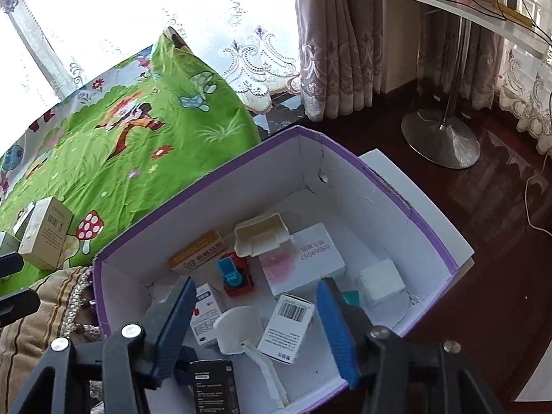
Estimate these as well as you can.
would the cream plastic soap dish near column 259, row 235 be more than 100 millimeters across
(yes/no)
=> No
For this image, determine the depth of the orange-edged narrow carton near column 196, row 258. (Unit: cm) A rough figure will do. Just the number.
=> 34
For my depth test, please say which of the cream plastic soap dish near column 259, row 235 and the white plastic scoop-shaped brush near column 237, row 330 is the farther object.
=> cream plastic soap dish
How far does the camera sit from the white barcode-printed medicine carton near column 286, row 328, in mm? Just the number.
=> 247
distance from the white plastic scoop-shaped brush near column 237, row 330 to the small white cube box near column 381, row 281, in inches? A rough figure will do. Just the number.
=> 7
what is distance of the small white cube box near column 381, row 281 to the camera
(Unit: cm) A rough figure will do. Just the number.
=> 26
